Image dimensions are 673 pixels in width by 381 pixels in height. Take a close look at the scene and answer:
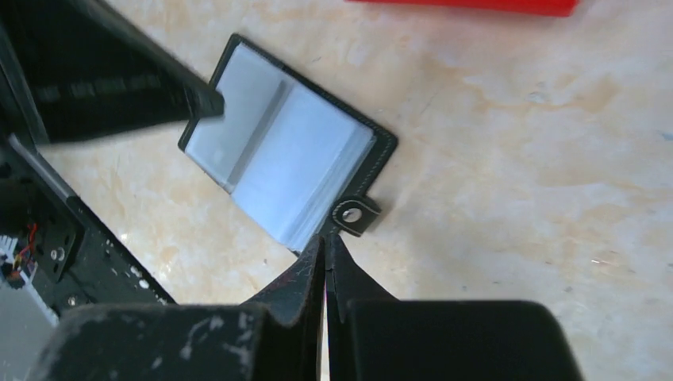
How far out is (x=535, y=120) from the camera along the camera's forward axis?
180 millimetres

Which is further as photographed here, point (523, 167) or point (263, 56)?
point (263, 56)

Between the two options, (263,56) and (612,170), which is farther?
(263,56)

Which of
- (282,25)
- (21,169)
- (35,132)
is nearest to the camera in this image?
(35,132)

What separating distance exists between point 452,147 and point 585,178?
0.07m

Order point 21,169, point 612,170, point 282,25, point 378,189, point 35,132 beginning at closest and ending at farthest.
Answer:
1. point 35,132
2. point 612,170
3. point 378,189
4. point 282,25
5. point 21,169

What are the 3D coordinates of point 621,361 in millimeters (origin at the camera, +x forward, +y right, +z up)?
(164, 137, -81)

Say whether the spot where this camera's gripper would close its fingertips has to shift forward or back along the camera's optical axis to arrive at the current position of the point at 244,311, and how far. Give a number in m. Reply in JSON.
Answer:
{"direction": "back", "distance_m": 0.115}

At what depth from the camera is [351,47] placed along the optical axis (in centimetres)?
22.6

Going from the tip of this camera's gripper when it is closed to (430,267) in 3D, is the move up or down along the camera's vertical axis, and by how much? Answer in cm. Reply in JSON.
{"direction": "down", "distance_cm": 2.4}

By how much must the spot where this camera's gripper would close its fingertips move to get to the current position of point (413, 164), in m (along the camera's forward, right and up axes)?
(0.059, 0.051, 0.037)

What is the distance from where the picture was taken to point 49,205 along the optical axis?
0.36 metres

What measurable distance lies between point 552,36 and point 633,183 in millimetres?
84

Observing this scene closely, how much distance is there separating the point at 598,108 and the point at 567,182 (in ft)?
0.13

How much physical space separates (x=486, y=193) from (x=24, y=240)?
47.1cm

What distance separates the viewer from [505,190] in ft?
0.61

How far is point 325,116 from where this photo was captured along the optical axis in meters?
0.22

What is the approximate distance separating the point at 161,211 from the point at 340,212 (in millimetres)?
180

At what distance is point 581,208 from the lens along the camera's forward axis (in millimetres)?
171

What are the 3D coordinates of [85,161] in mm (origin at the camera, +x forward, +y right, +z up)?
(352, -260, 32)

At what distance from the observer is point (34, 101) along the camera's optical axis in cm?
13.5

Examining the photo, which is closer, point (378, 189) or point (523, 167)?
point (523, 167)

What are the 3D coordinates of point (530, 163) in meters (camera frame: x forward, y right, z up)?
(0.181, 0.103, 0.015)

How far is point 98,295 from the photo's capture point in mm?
334

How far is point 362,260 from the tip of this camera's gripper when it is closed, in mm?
79

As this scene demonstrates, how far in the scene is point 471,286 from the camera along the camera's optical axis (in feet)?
0.63

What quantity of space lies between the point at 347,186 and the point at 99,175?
0.897ft
